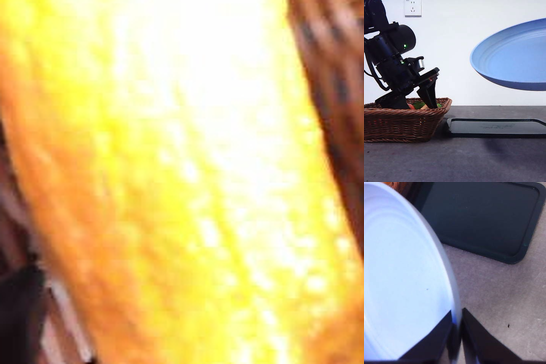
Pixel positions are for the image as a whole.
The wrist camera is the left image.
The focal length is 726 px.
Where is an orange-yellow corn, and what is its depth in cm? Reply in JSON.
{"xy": [172, 171], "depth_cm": 9.5}
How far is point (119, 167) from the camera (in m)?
0.10
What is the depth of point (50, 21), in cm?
9.3
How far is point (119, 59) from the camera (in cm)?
9.3
